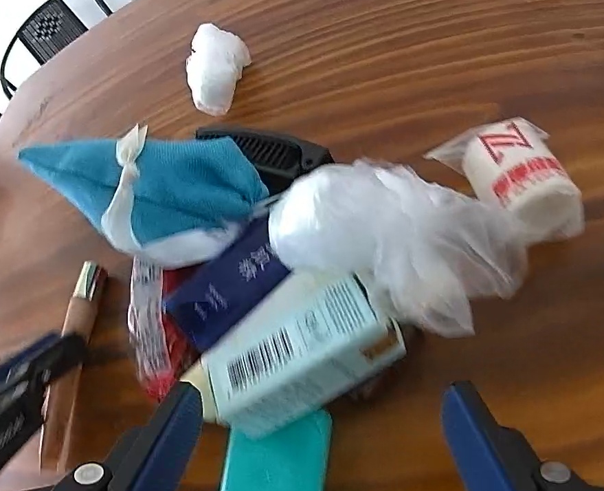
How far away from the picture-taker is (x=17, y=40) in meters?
1.497

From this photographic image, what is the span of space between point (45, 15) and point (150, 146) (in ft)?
6.365

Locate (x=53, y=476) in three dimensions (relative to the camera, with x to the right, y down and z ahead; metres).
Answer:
(-0.153, 0.135, 0.195)

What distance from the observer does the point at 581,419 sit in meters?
0.119

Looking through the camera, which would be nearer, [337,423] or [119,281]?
[337,423]

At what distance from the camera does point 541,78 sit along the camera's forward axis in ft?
0.649

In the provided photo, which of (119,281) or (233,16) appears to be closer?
(119,281)

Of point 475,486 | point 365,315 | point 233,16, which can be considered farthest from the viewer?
point 233,16

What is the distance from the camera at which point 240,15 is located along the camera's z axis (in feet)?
1.193

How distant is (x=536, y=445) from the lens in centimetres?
12.2

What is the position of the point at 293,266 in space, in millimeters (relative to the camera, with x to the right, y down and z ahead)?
(-3, 7, 137)

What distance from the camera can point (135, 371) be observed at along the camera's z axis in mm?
207

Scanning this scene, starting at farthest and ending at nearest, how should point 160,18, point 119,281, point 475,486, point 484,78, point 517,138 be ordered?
point 160,18 > point 119,281 > point 484,78 > point 517,138 > point 475,486

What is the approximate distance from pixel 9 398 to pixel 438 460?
0.570 ft

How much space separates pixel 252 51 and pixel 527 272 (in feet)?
0.878

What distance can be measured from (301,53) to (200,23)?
0.176m

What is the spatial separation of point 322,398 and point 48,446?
0.615ft

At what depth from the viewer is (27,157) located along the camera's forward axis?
0.625ft

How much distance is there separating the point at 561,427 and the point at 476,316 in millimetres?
55

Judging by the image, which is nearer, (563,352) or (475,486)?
(475,486)

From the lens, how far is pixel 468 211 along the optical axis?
12.0cm

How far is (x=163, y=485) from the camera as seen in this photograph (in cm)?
7.6

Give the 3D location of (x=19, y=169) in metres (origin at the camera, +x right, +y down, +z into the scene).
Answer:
(-0.341, -0.098, 0.423)
